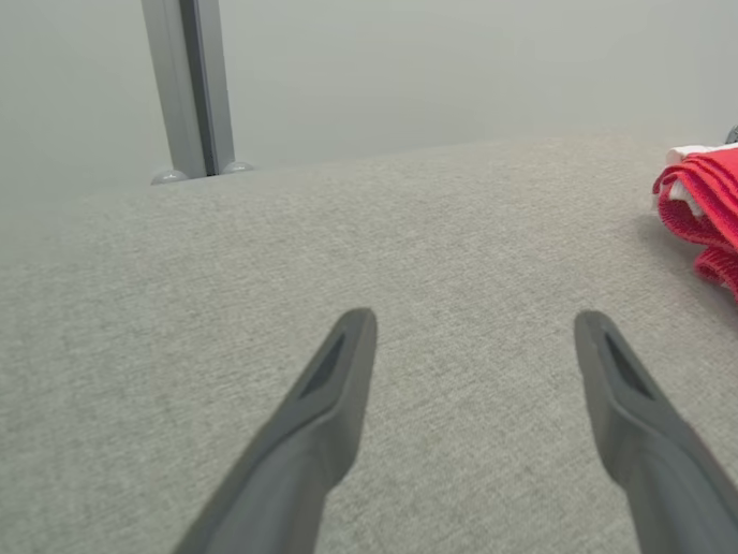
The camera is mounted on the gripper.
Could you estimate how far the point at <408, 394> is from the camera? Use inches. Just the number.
6.9
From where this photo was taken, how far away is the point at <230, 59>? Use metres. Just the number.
0.586
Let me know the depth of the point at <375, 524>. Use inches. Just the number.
5.5
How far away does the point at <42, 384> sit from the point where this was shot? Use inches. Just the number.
7.3
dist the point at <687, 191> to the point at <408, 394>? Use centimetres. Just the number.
17.4
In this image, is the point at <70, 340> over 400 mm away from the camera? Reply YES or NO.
NO
